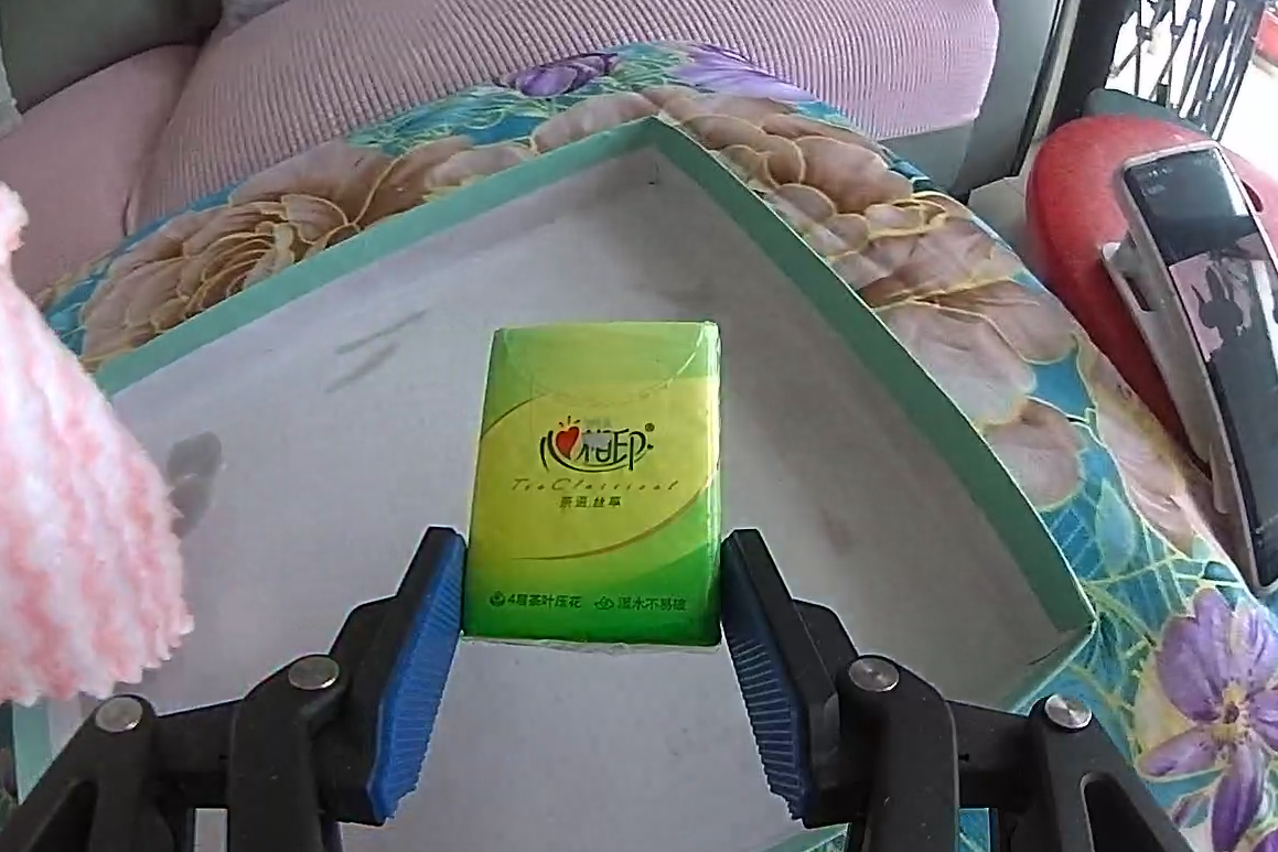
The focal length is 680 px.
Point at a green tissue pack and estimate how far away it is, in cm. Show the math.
Pixel: (595, 472)
Edges: (474, 478), (720, 484)
Size in the image = √((720 - 474)² + (484 - 478)²) = 246 px
True size ≈ 4.4 cm
Distance from the camera = focal length × true size / size in the image = 680 × 4.4 / 246 = 12.2 cm
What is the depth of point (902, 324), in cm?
20.3
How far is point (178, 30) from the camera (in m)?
0.734
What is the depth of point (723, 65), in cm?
35.6
